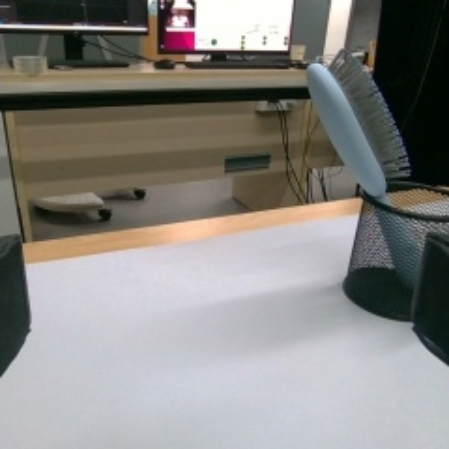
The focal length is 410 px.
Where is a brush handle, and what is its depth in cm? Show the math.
Position in the image: (328, 98)
Endpoints: (312, 64), (376, 197)
Apparent span = sqrt((376 - 312)^2 + (197 - 64)^2) = 148 px
Real span: about 11.4 cm
Depth = focal length * real span / apparent span = 410 * 11.4 / 148 = 31.6 cm
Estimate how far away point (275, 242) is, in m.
0.48
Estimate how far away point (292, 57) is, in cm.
197.5
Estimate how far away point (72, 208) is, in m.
1.99
